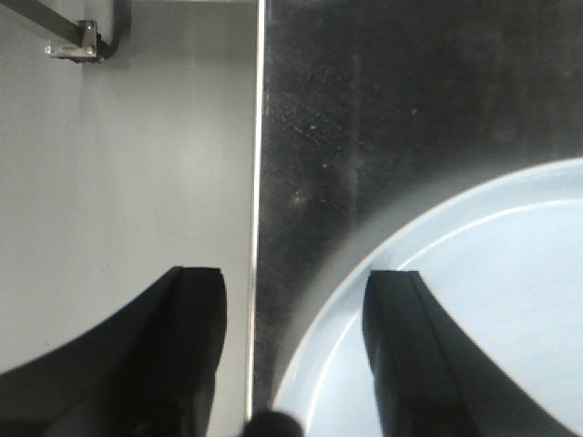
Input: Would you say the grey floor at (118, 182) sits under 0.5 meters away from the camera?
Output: nope
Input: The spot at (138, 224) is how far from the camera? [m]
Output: 0.947 meters
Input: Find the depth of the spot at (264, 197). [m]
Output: 0.141 meters
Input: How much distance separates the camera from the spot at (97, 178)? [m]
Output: 0.943 meters
